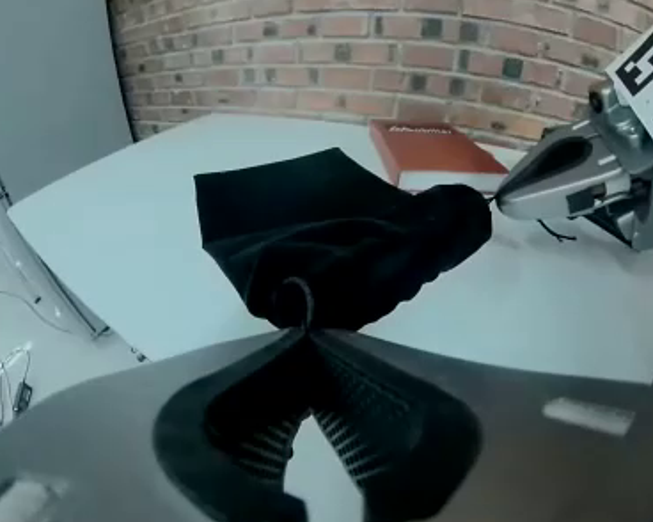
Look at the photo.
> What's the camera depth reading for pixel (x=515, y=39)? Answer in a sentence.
From where the picture was taken, pixel (x=515, y=39) is about 361 millimeters away.
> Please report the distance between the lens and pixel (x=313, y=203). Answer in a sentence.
The camera's distance to pixel (x=313, y=203) comes out to 313 millimeters.
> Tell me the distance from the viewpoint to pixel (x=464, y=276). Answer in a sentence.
Pixel (x=464, y=276) lies at roughly 242 millimeters from the camera.
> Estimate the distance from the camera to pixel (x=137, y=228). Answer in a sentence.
In this image, the depth of pixel (x=137, y=228) is roughly 278 millimeters.
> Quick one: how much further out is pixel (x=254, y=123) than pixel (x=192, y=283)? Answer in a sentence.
With pixel (x=192, y=283) set to zero depth, pixel (x=254, y=123) sits at 360 millimeters.
